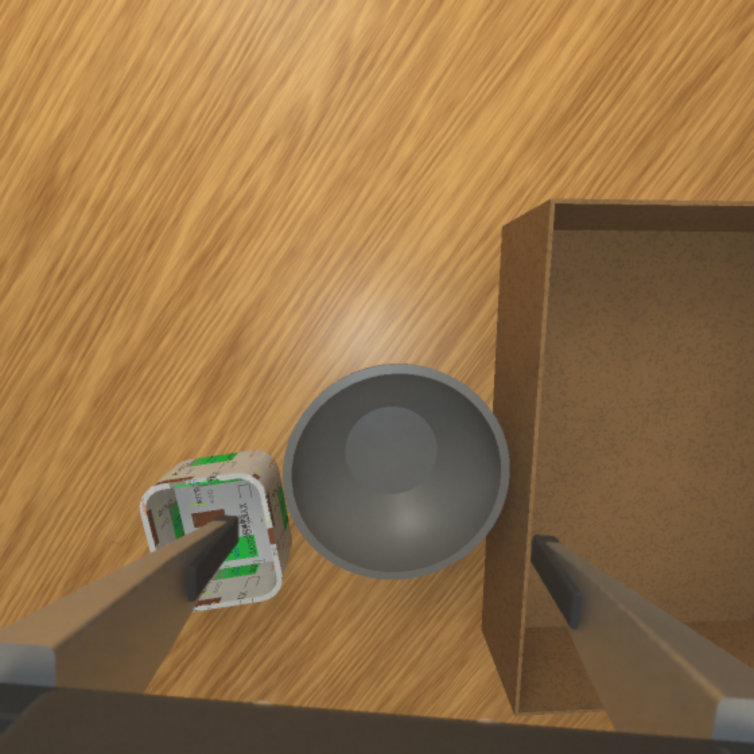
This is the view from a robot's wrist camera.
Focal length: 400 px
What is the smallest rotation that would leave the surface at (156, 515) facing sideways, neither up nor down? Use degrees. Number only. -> 0
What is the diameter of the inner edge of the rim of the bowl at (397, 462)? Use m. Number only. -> 0.10
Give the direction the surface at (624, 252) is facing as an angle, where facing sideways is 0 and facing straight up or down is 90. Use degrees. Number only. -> 90
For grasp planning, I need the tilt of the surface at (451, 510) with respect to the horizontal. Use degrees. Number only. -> 52
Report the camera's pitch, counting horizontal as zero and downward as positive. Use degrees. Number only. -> 80
